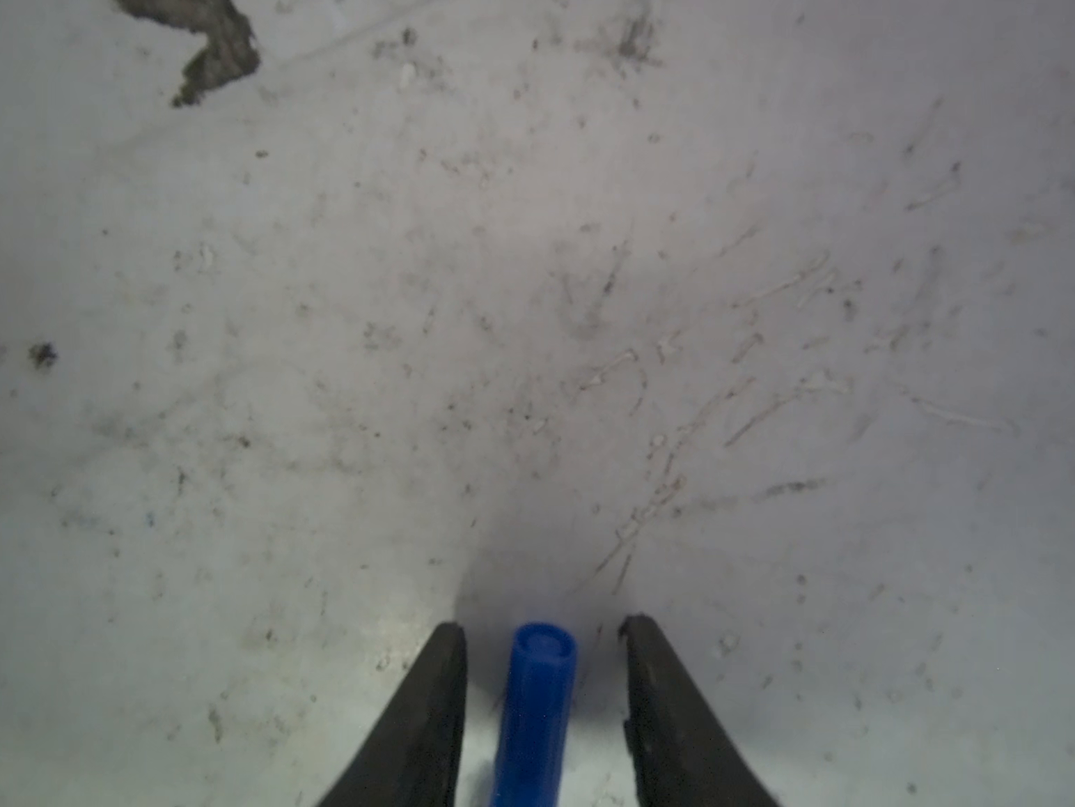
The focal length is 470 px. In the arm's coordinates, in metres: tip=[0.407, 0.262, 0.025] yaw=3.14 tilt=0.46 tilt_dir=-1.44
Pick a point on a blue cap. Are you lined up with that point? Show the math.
Blue cap: pixel (535, 702)
Where the gripper would land: (542, 646)
Gap right in the image ≈ -0.001 m
Gap up in the image ≈ -0.006 m
Image right, in the arm's axes = (cos(yaw), sin(yaw)) = (cos(3.14), sin(3.14)) = (-1.000, 0.002)
Image up, in the arm's axes = (-sin(yaw), cos(yaw)) = (-0.002, -1.000)
Move = gap right × image right + gap up × image up = -0.001 × (-1.000, 0.002) + (-0.006) × (-0.002, -1.000) = (0.001, 0.006) m
New position = tip + move = (0.407, 0.262) + (0.001, 0.006) = (0.408, 0.268) m
Distance to move = √(0.001² + 0.006²) = 0.006 m
Lined up (within 0.02 m)? 0.006 < 0.02, so yes
